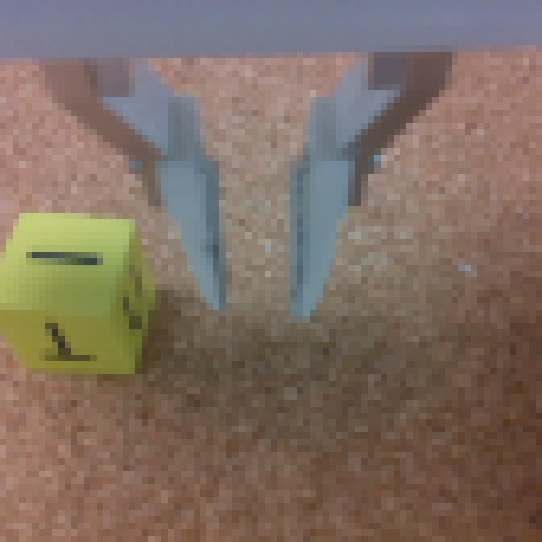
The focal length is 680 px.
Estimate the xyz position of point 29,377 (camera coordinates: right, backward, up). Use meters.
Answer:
(-0.075, -0.205, -0.032)

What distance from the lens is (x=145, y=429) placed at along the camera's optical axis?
0.639 feet

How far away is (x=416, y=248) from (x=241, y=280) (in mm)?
61

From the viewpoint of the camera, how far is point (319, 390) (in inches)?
7.93

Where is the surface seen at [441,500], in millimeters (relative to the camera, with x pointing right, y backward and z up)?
(44, -181, -61)

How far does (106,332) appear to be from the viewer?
0.186 meters

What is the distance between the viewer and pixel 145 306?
0.689ft

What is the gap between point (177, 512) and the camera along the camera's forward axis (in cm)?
18.0

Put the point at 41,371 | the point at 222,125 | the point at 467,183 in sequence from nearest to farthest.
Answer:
1. the point at 41,371
2. the point at 467,183
3. the point at 222,125

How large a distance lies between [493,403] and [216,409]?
8.1 cm

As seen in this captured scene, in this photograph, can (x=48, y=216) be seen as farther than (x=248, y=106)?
No

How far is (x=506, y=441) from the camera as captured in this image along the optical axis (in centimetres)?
19.1

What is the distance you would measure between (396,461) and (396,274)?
0.065 m

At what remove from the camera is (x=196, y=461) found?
18.9cm

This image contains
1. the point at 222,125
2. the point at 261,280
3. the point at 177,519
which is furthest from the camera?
the point at 222,125

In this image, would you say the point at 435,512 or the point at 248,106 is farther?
the point at 248,106

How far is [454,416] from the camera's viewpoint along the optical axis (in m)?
0.196

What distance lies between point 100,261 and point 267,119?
116 mm

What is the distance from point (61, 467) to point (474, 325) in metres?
0.129

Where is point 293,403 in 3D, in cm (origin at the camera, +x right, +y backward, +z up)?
(0.5, -19.9, -3.9)

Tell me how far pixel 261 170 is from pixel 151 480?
0.123 meters

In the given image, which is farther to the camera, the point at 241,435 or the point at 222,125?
the point at 222,125

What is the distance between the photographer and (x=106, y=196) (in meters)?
0.250
